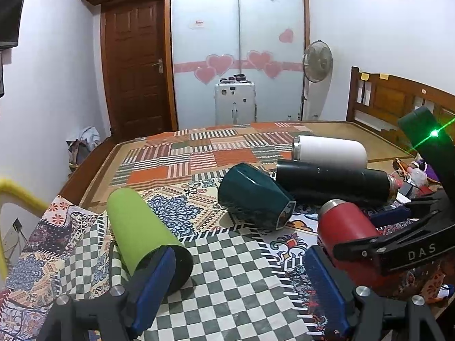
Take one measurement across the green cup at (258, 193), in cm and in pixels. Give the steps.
Actual size ≈ 6.5 cm
Opposite edges: (244, 220), (268, 176)
Size in the image = √((268 − 244)² + (220 − 176)²) = 50 px
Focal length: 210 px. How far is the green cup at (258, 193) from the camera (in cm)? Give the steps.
Depth = focal length × actual size ÷ size in the image = 210 × 6.5 ÷ 50 = 27.3 cm
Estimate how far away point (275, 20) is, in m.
1.65
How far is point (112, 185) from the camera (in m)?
0.76
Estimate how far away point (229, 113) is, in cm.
177.8
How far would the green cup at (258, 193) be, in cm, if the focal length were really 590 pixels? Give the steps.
Depth = focal length × actual size ÷ size in the image = 590 × 6.5 ÷ 50 = 76.7 cm
